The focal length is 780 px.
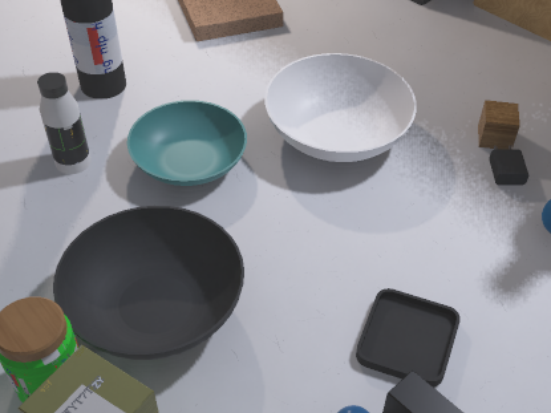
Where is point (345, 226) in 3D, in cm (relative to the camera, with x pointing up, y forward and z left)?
(-2.3, 90.0, -8.2)

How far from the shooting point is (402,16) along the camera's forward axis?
1187 millimetres

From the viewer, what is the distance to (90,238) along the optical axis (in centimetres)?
82.8

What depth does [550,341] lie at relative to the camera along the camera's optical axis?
79.3 cm

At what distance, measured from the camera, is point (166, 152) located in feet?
3.199

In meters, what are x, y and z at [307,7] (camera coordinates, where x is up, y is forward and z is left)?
(0.300, 1.199, -0.049)

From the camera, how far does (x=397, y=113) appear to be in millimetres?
1000

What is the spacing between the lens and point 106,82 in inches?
40.59

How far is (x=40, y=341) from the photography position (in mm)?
675

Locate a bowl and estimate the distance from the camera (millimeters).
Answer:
(340,106), 1036 millimeters

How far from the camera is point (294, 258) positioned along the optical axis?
867 millimetres
